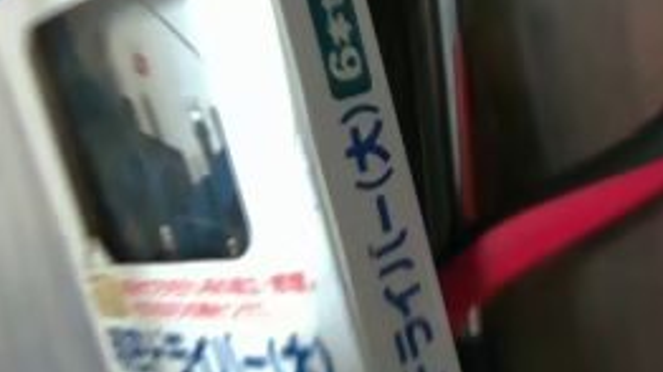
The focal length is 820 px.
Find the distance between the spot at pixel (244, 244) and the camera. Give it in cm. 13.2 cm
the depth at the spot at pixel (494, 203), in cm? 15.8 cm
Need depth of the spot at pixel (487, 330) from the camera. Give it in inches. 6.6 in
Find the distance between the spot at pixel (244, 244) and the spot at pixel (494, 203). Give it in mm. 53 mm
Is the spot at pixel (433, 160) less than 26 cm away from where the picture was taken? yes
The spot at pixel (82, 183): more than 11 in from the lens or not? no
